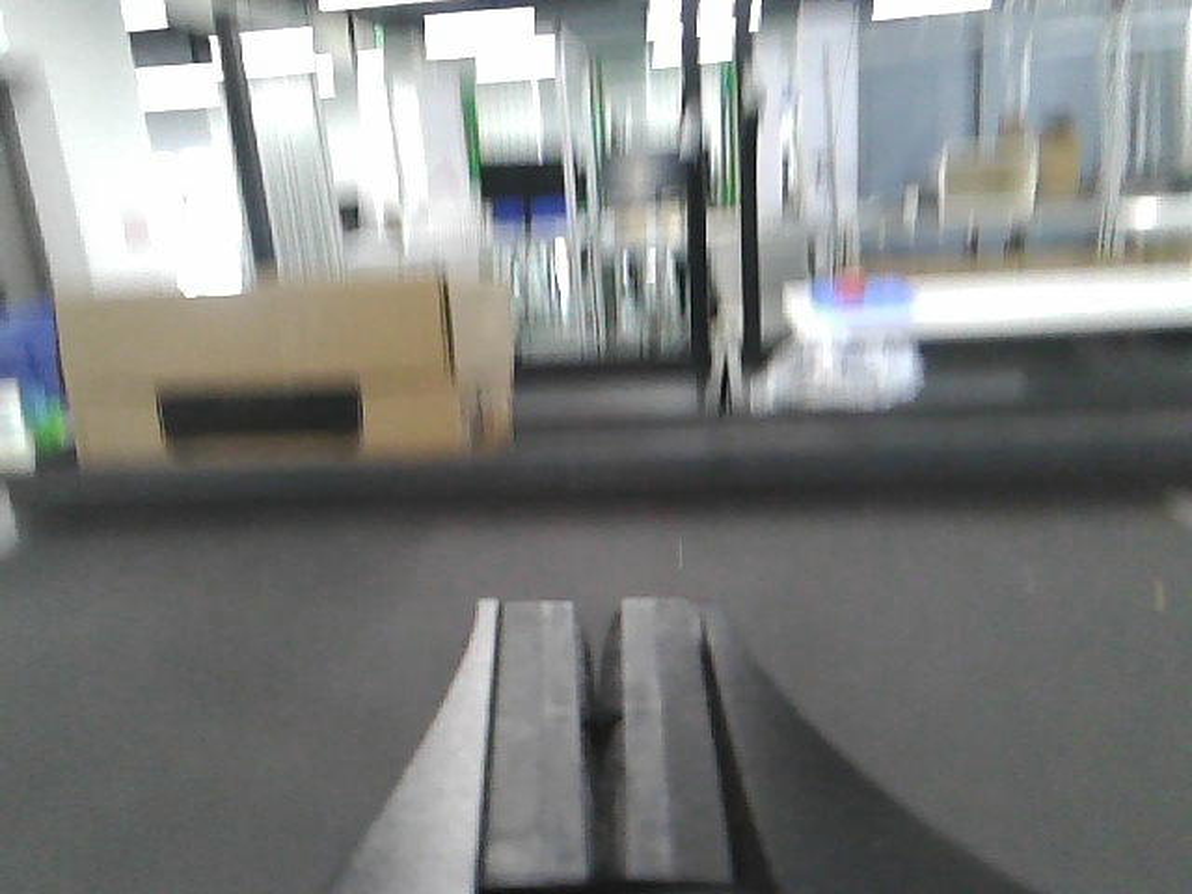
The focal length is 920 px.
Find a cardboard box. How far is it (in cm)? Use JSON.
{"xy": [406, 362], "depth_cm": 100.6}
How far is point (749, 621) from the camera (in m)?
0.756
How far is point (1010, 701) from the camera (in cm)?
63.3
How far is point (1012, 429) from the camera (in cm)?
98.2
